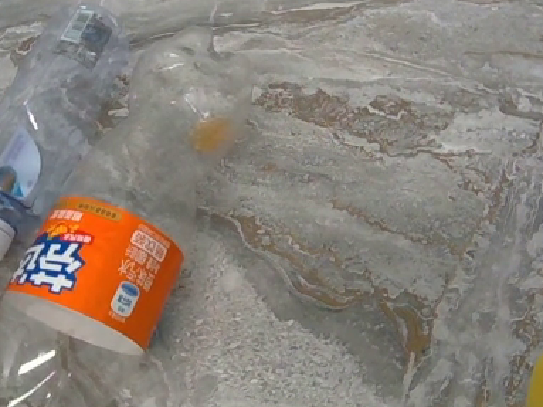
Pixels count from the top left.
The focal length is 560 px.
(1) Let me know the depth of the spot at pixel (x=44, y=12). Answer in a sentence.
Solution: The photo places the spot at pixel (x=44, y=12) at a depth of 46.4 centimeters.
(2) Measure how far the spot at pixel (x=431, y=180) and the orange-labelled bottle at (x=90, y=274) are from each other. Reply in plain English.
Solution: Straight-line distance, the spot at pixel (x=431, y=180) to the orange-labelled bottle at (x=90, y=274): 18.4 centimeters.
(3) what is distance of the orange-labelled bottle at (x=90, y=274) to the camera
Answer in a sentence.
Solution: The orange-labelled bottle at (x=90, y=274) is at a depth of 23.3 centimeters.
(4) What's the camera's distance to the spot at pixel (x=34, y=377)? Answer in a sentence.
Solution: Along the camera's viewing axis, the spot at pixel (x=34, y=377) is 23.7 centimeters out.
